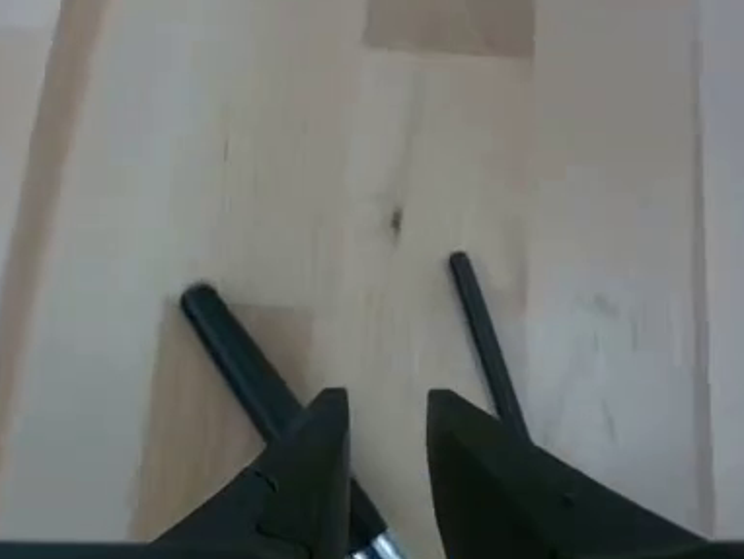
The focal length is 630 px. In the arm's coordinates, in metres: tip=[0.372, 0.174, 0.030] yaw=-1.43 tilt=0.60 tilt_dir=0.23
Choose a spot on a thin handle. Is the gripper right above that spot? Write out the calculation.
Thin handle: pixel (485, 359)
Where the gripper would land: (382, 420)
Error right in the picture ≈ 0.024 m
Error up in the picture ≈ 0.015 m
Picture right, in the arm's axes = (cos(yaw), sin(yaw)) = (cos(-1.43), sin(-1.43)) = (0.140, -0.990)
Picture up, in the arm's axes = (-sin(yaw), cos(yaw)) = (0.990, 0.140)
Move = error right · picture right + error up · picture up = 0.024 · (0.140, -0.990) + 0.015 · (0.990, 0.140) = (0.018, -0.022) m
New position = tip + move = (0.372, 0.174) + (0.018, -0.022) = (0.390, 0.152) m
Length of the move = √(0.018² + (-0.022)²) = 0.028 m
Lined up (within 0.02 m)? 0.028 ≥ 0.02, so no
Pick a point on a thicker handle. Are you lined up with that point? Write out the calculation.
Thicker handle: pixel (269, 394)
Where the gripper would land: (382, 420)
Error right in the picture ≈ -0.025 m
Error up in the picture ≈ 0.006 m
Picture right, in the arm's axes = (cos(yaw), sin(yaw)) = (cos(-1.43), sin(-1.43)) = (0.140, -0.990)
Picture up, in the arm's axes = (-sin(yaw), cos(yaw)) = (0.990, 0.140)
Move = error right · picture right + error up · picture up = -0.025 · (0.140, -0.990) + 0.006 · (0.990, 0.140) = (0.002, 0.026) m
New position = tip + move = (0.372, 0.174) + (0.002, 0.026) = (0.374, 0.200) m
Length of the move = √(0.002² + 0.026²) = 0.026 m
Lined up (within 0.02 m)? 0.026 ≥ 0.02, so no
